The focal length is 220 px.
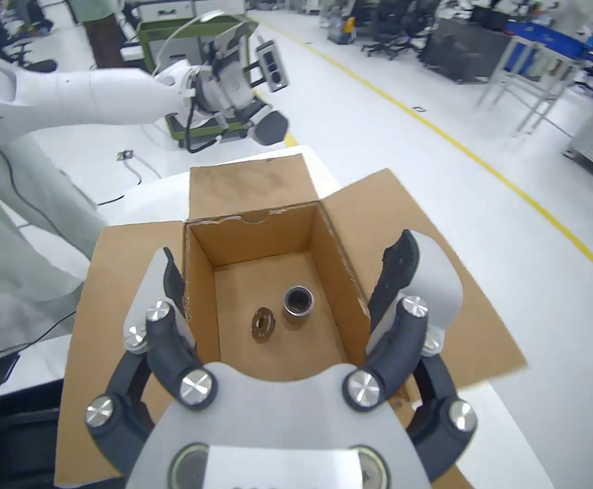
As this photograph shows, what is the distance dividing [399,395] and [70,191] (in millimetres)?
887

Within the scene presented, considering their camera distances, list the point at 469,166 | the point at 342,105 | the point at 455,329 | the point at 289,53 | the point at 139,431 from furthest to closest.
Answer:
the point at 289,53
the point at 342,105
the point at 469,166
the point at 455,329
the point at 139,431

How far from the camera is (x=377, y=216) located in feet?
1.058

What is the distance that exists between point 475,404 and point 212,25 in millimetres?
1933

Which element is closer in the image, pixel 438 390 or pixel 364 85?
pixel 438 390

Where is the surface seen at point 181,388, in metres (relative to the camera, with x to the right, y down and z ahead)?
(-0.028, 0.039, 0.055)

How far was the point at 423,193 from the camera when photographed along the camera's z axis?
5.182ft

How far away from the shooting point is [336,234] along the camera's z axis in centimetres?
34.2

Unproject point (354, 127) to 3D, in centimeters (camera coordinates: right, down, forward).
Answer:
(62.5, -104.9, 204.6)

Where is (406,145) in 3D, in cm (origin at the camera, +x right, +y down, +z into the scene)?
(106.0, -83.5, 192.5)

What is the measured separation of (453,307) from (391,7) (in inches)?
185.79

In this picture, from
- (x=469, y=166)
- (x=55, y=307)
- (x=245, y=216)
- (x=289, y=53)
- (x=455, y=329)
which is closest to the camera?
(x=455, y=329)

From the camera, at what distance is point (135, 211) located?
57.0cm

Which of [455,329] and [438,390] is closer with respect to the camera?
[438,390]

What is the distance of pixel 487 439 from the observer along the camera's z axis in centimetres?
31.0

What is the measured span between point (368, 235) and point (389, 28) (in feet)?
14.844

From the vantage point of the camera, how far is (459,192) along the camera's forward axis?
1.597 metres

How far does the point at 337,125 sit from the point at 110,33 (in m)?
2.063

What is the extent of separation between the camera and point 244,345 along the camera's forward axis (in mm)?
393

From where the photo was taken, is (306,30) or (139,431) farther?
(306,30)

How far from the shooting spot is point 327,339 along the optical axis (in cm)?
39.8

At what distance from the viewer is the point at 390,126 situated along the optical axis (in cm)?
209.9

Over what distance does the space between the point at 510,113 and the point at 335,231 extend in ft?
12.777
